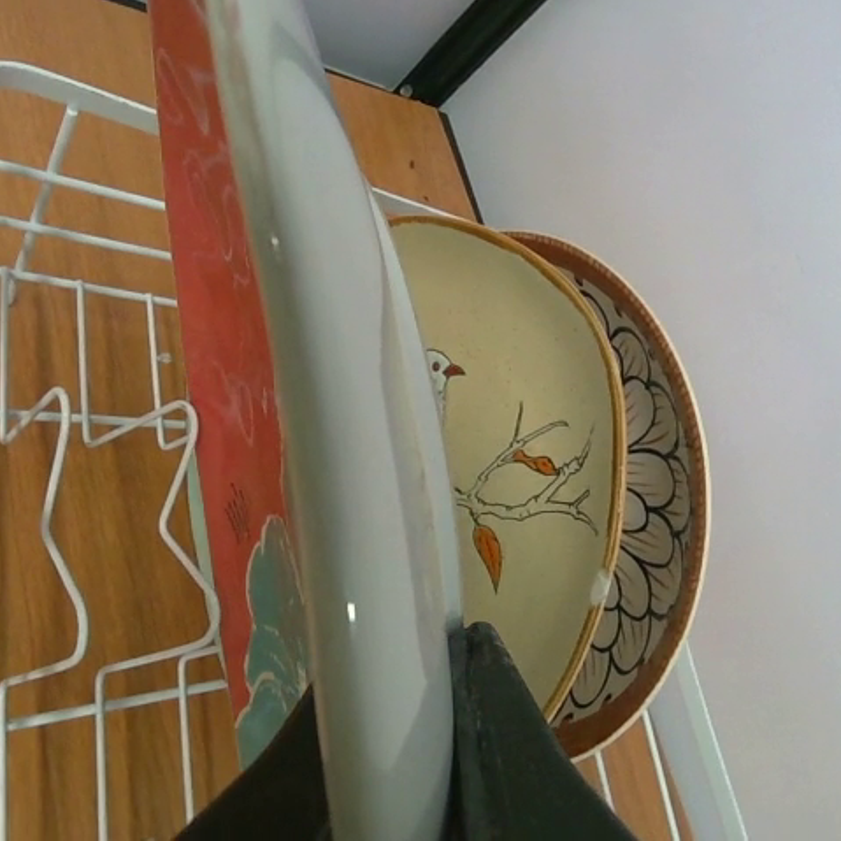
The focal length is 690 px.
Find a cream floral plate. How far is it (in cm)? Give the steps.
Location: (517, 350)
Endpoints: (492, 232), (575, 673)
Size in the image = √((575 - 492)² + (673 - 232)²) = 449 px
Real size ≈ 13.3 cm
Distance = focal length × real size / size in the image = 690 × 13.3 / 449 = 20.4 cm
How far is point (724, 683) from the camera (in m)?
0.454
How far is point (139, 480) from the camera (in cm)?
30.0
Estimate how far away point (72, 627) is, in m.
0.263
